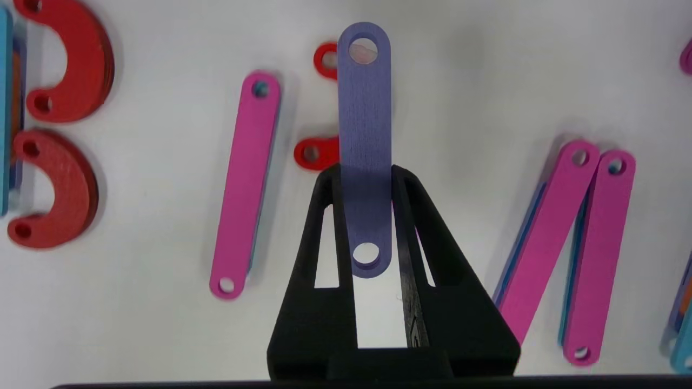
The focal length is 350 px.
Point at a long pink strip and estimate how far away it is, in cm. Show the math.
Location: (570, 179)
Endpoints: (528, 232), (563, 246)
Span in the image = √((563 - 528)² + (246 - 232)²) = 38 px
Physical span ≈ 2.1 cm
Depth = focal length · physical span / span in the image = 350 · 2.1 / 38 = 19.3 cm
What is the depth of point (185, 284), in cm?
21.6
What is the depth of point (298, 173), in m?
0.201
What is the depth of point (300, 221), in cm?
20.6
